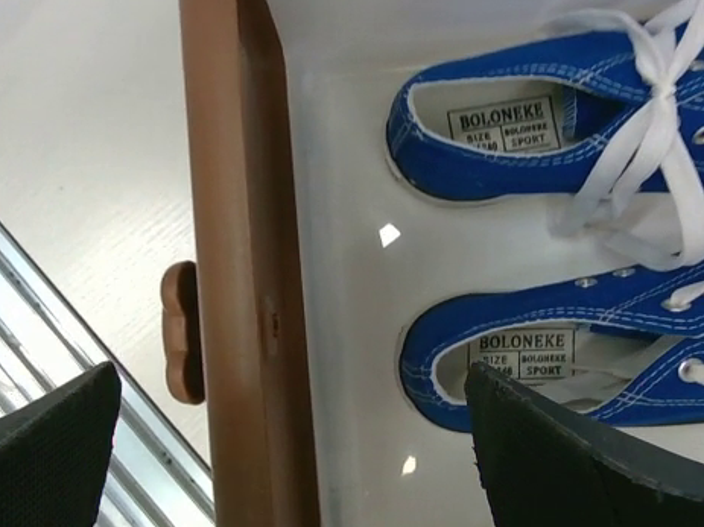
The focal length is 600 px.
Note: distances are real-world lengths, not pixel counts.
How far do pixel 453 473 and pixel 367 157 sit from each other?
0.17 m

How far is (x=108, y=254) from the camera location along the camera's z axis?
15.14 inches

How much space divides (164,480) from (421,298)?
0.691ft

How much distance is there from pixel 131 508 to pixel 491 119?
1.052 ft

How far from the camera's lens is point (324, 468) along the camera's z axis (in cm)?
29.7

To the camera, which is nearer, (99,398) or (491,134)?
(99,398)

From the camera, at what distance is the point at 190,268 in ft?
0.70

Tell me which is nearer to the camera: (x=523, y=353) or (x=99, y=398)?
(x=99, y=398)

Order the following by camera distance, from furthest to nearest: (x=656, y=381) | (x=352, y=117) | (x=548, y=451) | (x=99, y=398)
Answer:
(x=352, y=117) → (x=656, y=381) → (x=99, y=398) → (x=548, y=451)

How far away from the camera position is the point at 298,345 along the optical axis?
276 mm

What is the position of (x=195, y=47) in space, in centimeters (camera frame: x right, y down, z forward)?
(-4.0, -5.5, 15.0)

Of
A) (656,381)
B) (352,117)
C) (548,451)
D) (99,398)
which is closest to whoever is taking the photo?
(548,451)

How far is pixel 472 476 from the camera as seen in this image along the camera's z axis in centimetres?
30.1

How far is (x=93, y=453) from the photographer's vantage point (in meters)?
0.12

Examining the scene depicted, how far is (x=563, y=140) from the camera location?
0.960 feet

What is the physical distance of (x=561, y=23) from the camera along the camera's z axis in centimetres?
29.3

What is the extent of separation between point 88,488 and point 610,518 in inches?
3.92

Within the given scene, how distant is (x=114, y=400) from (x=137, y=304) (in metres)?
0.26

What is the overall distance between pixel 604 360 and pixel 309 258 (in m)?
0.15

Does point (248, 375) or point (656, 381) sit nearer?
point (248, 375)

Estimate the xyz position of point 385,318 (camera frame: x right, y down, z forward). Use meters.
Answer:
(0.017, 0.028, 0.308)

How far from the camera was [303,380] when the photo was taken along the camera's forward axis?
0.28m

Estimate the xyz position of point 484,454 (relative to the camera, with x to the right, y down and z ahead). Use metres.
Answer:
(0.030, 0.043, 0.135)
